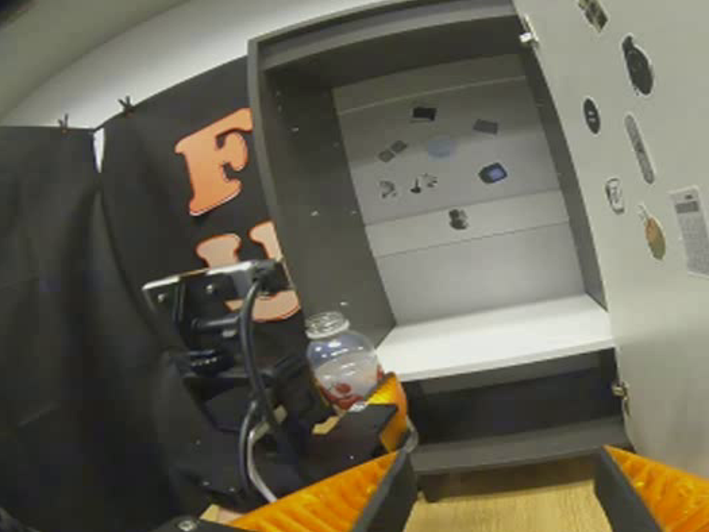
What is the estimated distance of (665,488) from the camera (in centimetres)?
7.3

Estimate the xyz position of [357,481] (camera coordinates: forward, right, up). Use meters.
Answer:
(0.108, -0.003, -0.068)

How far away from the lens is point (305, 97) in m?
0.269

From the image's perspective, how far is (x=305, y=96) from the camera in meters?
0.270

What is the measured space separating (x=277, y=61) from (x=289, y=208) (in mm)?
96

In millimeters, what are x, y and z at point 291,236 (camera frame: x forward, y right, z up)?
(218, -33, 17)

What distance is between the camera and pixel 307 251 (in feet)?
0.767

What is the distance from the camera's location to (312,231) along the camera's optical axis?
0.804 feet

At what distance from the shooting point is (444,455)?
27.1cm

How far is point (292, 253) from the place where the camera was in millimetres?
218

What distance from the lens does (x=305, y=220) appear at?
0.240m
